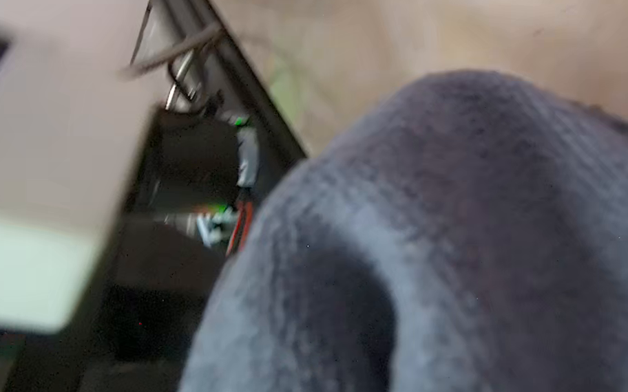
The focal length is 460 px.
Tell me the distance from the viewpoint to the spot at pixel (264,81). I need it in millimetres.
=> It's roughly 353 millimetres from the lens.
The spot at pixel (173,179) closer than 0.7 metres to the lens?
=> Yes.
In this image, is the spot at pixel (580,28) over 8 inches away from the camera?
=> No.
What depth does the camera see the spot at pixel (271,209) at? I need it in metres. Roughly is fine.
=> Roughly 0.07 metres.
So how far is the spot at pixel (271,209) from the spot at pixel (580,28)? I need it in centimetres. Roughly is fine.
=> Close to 14 centimetres.
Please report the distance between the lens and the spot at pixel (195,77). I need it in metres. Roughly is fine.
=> The spot at pixel (195,77) sits about 0.43 metres away.
